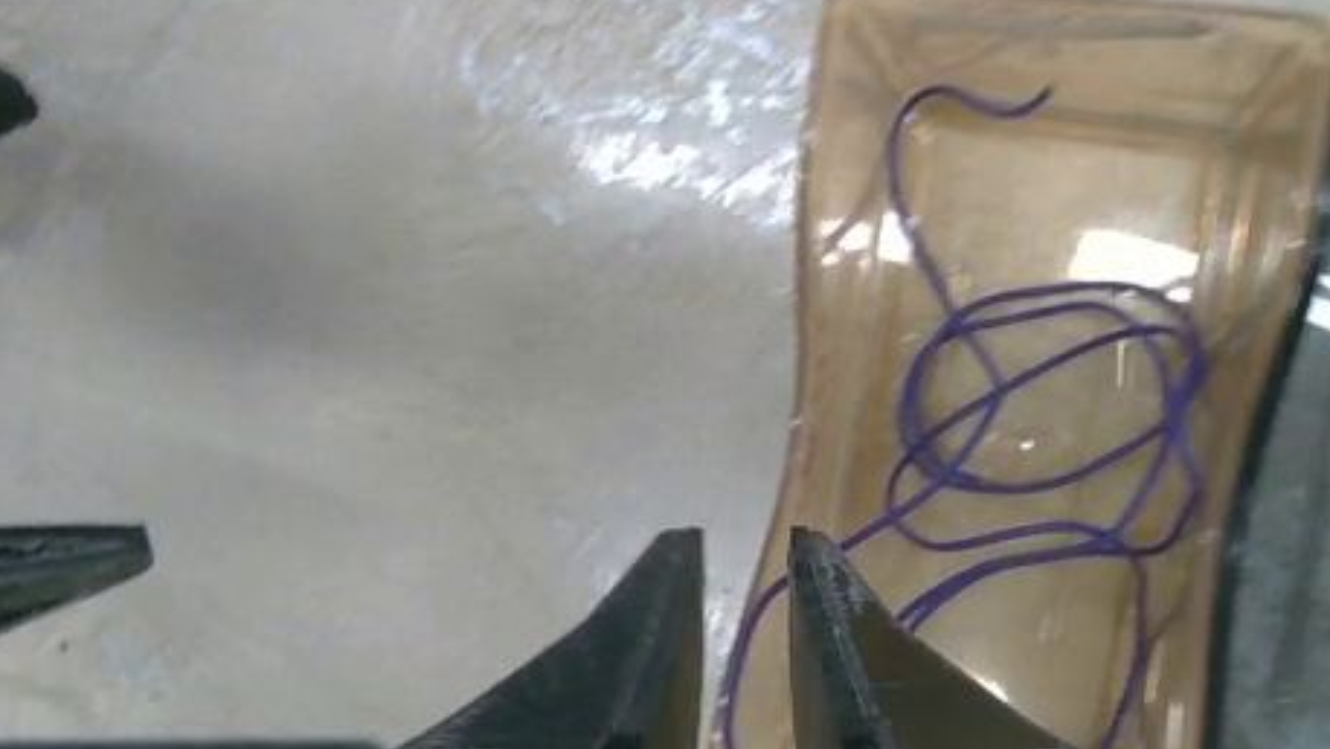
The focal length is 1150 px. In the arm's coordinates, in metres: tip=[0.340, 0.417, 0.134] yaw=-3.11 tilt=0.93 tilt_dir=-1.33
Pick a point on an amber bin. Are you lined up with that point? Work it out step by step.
Amber bin: pixel (1165, 169)
Where the gripper would land if it went straight down: (880, 510)
Error right in the picture: about 0.061 m
Error up in the picture: about 0.072 m
Picture right, in the arm's axes = (cos(yaw), sin(yaw)) = (cos(-3.11), sin(-3.11)) = (-1.000, -0.032)
Picture up, in the arm's axes = (-sin(yaw), cos(yaw)) = (0.032, -1.000)
Move = error right * picture right + error up * picture up = 0.061 * (-1.000, -0.032) + 0.072 * (0.032, -1.000) = (-0.059, -0.074) m
Goal = tip + move = (0.340, 0.417) + (-0.059, -0.074) = (0.281, 0.343) m
Length of the move = sqrt((-0.059)^2 + (-0.074)^2) = 0.095 m
Lined up (within 0.02 m)? 0.095 >= 0.02, so no
